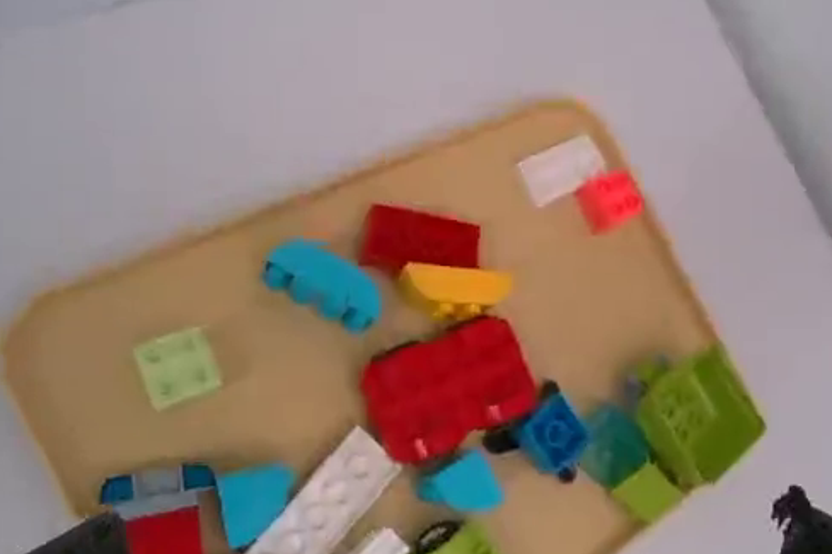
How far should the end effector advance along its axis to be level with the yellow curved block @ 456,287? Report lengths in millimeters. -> 261 mm
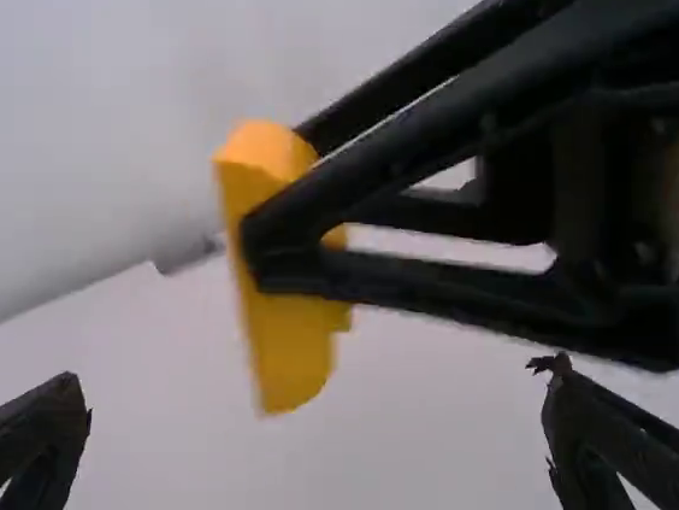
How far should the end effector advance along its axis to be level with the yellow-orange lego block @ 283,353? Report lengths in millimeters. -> 8 mm
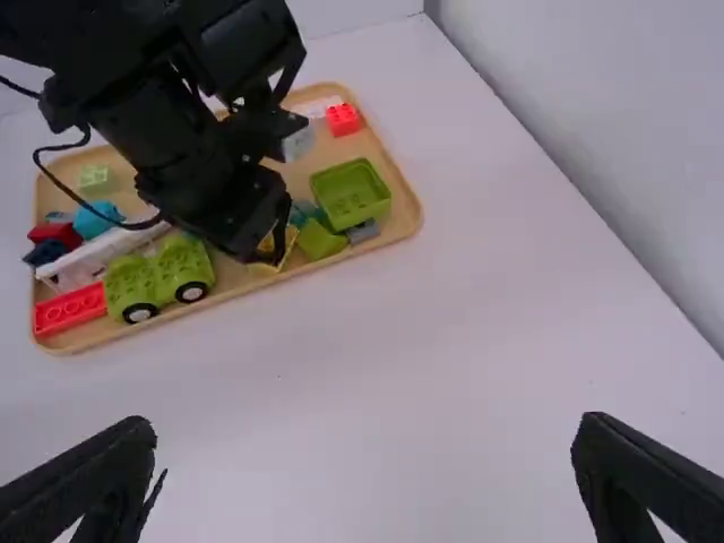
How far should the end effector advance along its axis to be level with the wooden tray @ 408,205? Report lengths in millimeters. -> 378 mm
